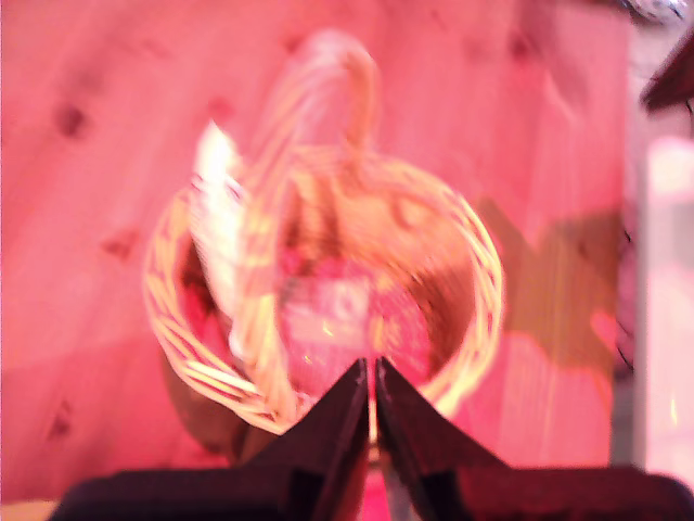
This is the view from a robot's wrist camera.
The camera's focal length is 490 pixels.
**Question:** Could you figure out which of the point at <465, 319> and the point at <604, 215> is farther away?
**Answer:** point at <604, 215>

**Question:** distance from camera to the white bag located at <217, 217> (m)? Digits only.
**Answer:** 0.269

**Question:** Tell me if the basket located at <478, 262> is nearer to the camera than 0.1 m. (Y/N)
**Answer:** N.

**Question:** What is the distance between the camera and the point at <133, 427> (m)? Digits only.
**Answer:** 0.368

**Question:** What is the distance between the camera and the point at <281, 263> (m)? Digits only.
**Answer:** 0.400

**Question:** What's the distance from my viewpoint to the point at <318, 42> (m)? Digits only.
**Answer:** 0.510

